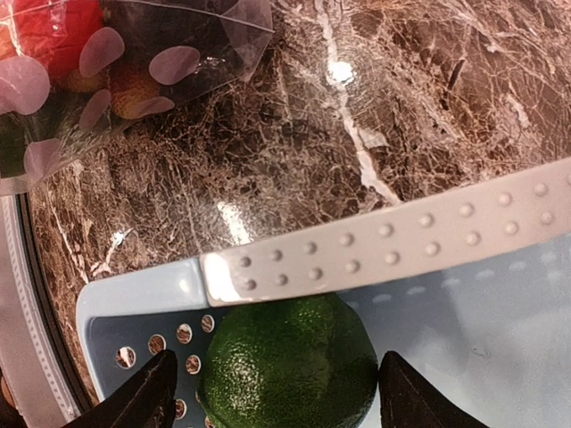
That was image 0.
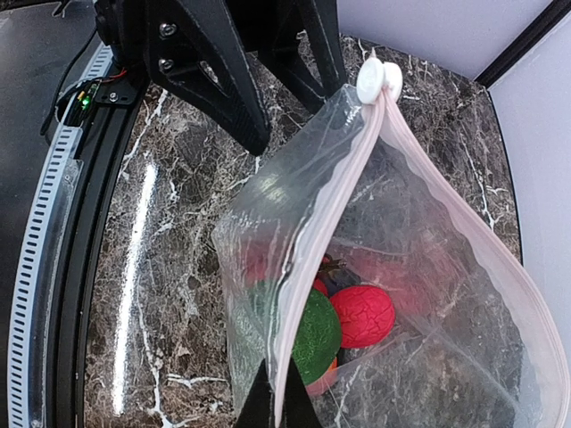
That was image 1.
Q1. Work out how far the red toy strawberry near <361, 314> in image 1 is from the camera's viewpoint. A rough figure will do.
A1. ~261 mm

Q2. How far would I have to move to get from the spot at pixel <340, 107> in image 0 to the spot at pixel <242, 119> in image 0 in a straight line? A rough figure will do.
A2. ~52 mm

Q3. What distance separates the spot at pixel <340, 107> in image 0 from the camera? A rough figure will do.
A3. ~130 mm

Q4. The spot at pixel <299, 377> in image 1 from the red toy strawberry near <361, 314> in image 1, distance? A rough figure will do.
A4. ~202 mm

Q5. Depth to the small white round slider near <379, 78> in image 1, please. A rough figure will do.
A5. ~84 mm

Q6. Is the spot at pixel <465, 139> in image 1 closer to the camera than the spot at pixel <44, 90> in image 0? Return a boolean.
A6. False

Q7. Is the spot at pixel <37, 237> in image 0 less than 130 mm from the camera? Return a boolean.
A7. False

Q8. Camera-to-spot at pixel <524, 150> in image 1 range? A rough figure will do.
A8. ~495 mm

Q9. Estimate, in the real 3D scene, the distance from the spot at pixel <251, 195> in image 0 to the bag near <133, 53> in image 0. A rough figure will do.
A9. ~89 mm

